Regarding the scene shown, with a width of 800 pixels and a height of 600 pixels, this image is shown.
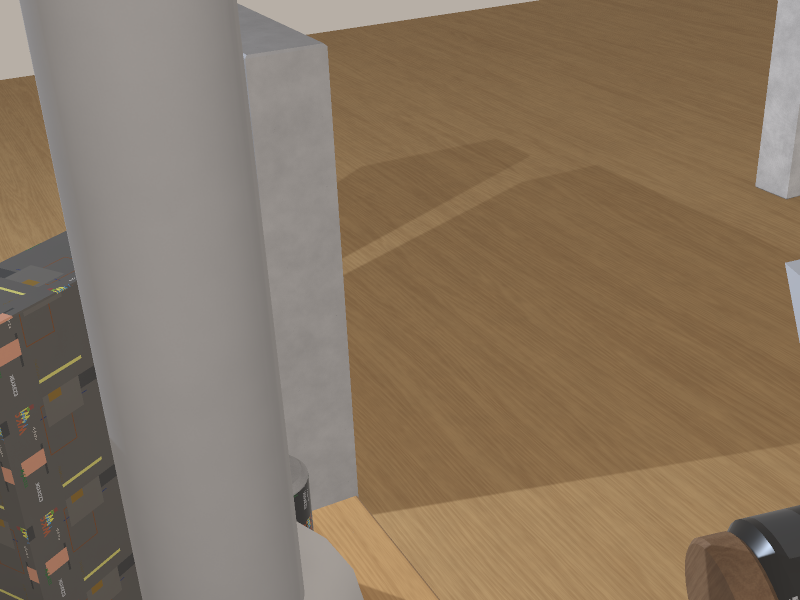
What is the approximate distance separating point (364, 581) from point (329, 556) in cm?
21.0

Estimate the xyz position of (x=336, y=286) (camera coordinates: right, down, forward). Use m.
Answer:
(-0.101, -0.021, 1.654)

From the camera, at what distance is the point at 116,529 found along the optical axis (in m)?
0.60

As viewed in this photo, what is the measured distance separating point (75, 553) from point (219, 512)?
15.6cm

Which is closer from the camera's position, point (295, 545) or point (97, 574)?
point (295, 545)

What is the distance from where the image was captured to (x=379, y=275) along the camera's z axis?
2.71 metres

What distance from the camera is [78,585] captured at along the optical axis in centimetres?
58.5

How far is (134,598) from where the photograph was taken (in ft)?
2.07

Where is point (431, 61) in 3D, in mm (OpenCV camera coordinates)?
(142, -1074, 4691)

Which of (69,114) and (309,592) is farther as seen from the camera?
(309,592)

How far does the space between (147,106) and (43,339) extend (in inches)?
7.54

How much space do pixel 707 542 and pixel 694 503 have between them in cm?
150.0

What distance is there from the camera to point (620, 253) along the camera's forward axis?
2770 millimetres

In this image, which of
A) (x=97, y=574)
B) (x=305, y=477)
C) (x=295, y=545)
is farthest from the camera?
(x=305, y=477)

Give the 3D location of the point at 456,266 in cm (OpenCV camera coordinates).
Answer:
(14.8, -8.8, 273.6)

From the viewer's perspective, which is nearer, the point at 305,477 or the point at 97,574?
the point at 97,574

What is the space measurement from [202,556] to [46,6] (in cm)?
24.8

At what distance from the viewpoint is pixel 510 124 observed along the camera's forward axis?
381.4 centimetres

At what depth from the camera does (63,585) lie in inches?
22.61

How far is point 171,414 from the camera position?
0.44 m

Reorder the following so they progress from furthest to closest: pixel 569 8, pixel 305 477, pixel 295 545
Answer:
1. pixel 569 8
2. pixel 305 477
3. pixel 295 545

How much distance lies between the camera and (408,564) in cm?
78.5

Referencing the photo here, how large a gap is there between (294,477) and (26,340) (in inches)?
8.28
